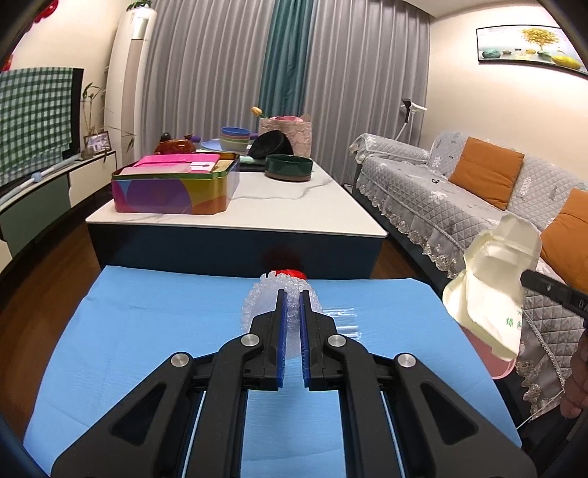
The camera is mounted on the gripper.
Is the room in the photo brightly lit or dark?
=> Brightly lit
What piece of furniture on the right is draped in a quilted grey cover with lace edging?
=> Sofa
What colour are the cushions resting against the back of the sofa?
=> Orange-brown
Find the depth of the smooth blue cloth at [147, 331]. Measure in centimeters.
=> approximately 25.5 centimetres
